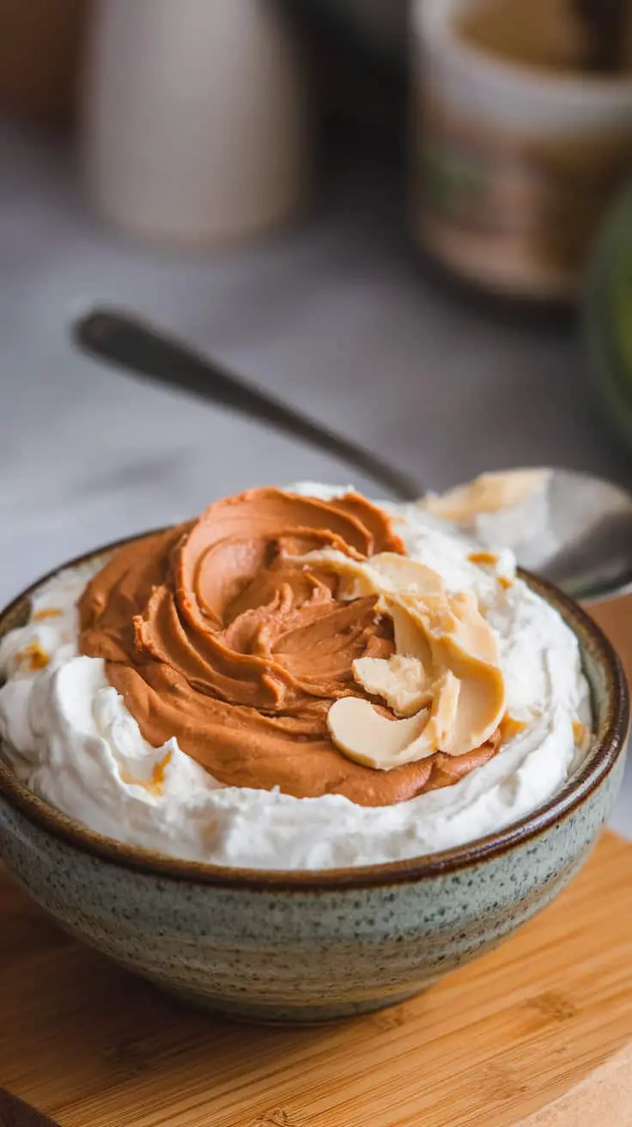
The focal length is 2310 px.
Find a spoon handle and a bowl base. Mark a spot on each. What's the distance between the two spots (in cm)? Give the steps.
Spoon handle: at (221, 386), depth ≈ 65.3 cm
Bowl base: at (285, 1011), depth ≈ 44.5 cm
Difference across the image ≈ 13.8 cm
Depth difference = 65.3 − 44.5 = 20.8 cm
Total distance = √(difference across the image² + depth difference²) = √(13.8² + 20.8²) = 25.0 cm
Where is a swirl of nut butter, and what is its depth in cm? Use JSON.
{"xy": [295, 650], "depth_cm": 45.1}
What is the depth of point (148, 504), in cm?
68.0
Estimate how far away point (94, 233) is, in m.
0.845
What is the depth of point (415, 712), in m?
0.434
